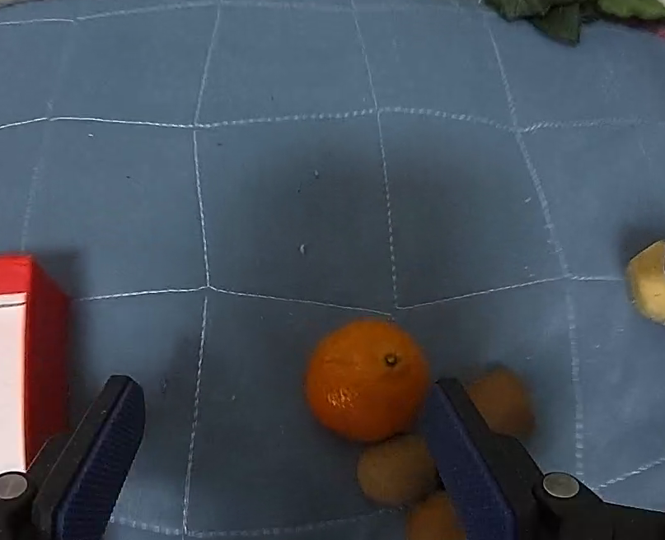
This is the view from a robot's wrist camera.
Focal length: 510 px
Question: Depth reading at the orange at (367, 379)?
Answer: 5.0 inches.

Question: distance camera point (253, 185)
Answer: 6.6 inches.

Question: Could you check which is nearer to the camera, point (312, 335) or point (443, 177)?
Answer: Point (312, 335).

Question: How far from point (473, 102) is point (203, 145)?
Answer: 4.3 inches.

Question: Based on this photo, what's the distance between the orange at (367, 379) and the blue quilted cloth at (268, 180)?
Answer: 3.1 inches.

Question: For this image, determine the depth of point (473, 102).
Answer: 7.6 inches.

Question: What depth does the camera see the blue quilted cloth at (268, 180) at?
Answer: 6.7 inches.

